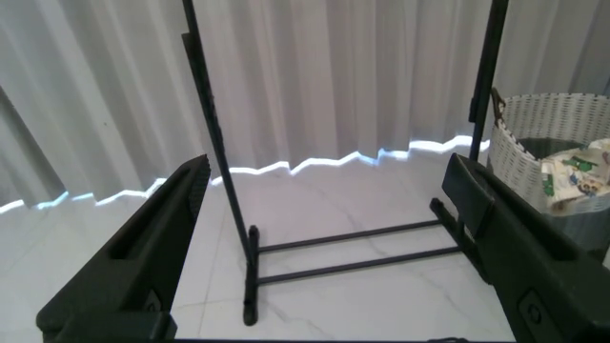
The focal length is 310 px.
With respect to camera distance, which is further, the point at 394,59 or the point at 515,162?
the point at 394,59

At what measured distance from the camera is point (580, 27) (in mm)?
1331

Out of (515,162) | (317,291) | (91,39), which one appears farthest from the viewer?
(91,39)

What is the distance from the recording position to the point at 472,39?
1.34 metres

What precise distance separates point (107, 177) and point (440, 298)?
147.4 cm

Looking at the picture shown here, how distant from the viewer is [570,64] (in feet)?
4.64

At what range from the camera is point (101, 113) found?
1.30 metres

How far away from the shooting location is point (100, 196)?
1.45 meters

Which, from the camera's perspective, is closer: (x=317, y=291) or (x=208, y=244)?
(x=317, y=291)

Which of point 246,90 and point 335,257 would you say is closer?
point 335,257

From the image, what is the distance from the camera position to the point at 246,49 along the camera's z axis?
1.23 meters

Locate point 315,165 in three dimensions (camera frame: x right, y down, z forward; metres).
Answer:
(0.053, -0.035, 1.576)

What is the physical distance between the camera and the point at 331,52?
1.28 metres

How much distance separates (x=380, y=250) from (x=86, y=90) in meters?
1.30

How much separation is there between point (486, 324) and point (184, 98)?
129.2cm

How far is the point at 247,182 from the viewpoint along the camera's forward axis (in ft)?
4.88

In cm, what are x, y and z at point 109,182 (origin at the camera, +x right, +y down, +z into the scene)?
(-92.7, 4.9, 146.1)

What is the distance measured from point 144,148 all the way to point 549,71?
189.7 cm

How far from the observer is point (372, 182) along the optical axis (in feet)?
4.65

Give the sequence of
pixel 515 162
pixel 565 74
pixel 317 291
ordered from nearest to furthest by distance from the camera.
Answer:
pixel 515 162, pixel 317 291, pixel 565 74

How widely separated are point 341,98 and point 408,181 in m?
0.48

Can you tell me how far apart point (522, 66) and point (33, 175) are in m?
2.29

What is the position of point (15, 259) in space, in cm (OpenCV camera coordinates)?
(-109.1, 33.0, 116.1)
